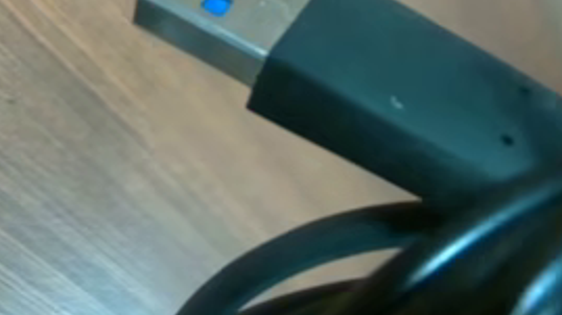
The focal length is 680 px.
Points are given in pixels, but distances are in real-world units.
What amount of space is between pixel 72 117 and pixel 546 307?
264mm

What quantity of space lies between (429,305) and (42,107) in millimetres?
253

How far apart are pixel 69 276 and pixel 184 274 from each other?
0.241 ft

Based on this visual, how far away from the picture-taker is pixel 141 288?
34.8 centimetres

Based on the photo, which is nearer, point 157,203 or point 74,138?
point 74,138

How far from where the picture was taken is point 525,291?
8.1 centimetres

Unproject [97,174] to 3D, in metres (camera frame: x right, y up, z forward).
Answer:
(-0.090, -0.008, 0.322)

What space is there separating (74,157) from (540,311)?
0.26 metres

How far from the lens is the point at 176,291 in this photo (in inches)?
14.47

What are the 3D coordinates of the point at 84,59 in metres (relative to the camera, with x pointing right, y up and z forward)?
(-0.094, 0.047, 0.312)

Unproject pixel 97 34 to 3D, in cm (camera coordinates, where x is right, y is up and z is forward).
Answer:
(-8.9, 5.9, 31.6)

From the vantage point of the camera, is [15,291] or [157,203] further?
[157,203]

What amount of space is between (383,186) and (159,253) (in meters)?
0.21

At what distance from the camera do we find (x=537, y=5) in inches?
26.58

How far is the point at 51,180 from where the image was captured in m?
0.30

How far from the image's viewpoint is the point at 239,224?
1.314 feet

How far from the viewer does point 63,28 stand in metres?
0.30

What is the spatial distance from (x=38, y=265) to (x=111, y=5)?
130 mm

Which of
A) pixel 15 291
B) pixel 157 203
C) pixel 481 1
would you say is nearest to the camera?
pixel 15 291

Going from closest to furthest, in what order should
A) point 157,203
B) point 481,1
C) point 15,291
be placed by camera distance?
point 15,291
point 157,203
point 481,1

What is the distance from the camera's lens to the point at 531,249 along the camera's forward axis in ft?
0.28

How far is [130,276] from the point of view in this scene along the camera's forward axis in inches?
13.50

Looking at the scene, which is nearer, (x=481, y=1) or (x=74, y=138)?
(x=74, y=138)
